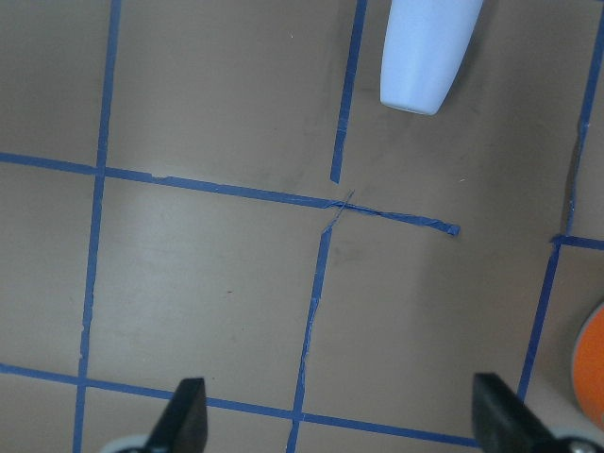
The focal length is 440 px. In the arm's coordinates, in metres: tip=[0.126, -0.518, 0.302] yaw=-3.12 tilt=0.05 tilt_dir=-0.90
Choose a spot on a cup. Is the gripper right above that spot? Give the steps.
Cup: pixel (424, 51)
Going straight down, the gripper lands at: (325, 260)
Error right in the picture ≈ 0.086 m
Error up in the picture ≈ 0.190 m
Picture right, in the arm's axes = (cos(yaw), sin(yaw)) = (cos(-3.12), sin(-3.12)) = (-1.000, -0.022)
Picture up, in the arm's axes = (-sin(yaw), cos(yaw)) = (0.022, -1.000)
Move = error right × picture right + error up × picture up = 0.086 × (-1.000, -0.022) + 0.190 × (0.022, -1.000) = (-0.082, -0.192) m
New position = tip + move = (0.126, -0.518) + (-0.082, -0.192) = (0.044, -0.710) m
Distance to move = √((-0.082)² + (-0.192)²) = 0.209 m
Lined up (within 0.02 m)? 0.209 ≥ 0.02, so no
